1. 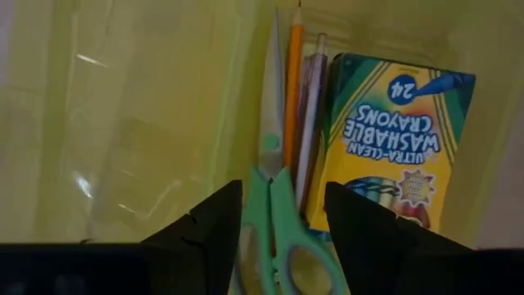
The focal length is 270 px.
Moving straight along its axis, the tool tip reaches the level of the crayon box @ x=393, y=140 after 4 cm.
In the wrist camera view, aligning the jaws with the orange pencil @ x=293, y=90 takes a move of 1 cm right and 3 cm up.
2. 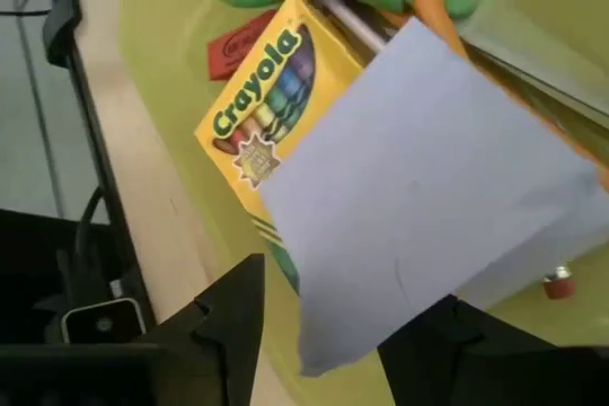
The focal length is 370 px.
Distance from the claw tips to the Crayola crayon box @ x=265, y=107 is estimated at 7 cm.
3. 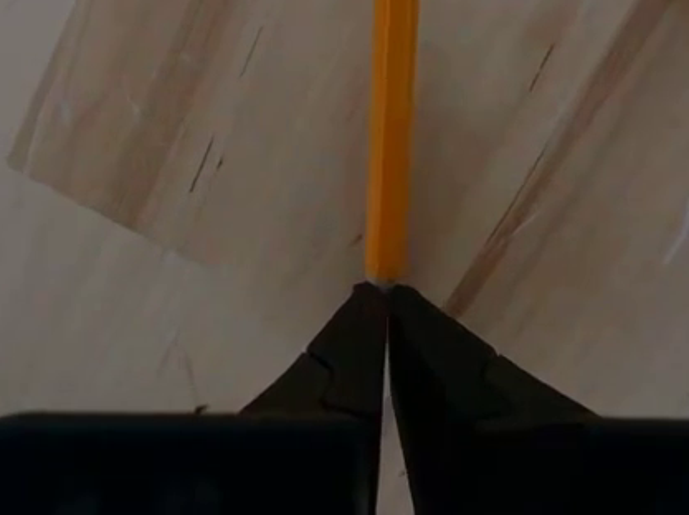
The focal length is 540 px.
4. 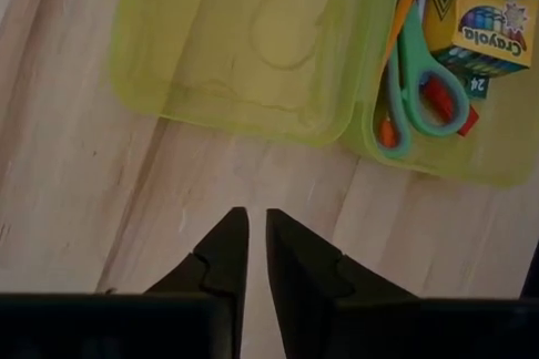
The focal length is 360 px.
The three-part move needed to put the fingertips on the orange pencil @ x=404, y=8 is 10 cm right, 7 cm up and 15 cm forward.
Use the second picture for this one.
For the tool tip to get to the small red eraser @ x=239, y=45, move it 3 cm left, 7 cm up and 9 cm forward.
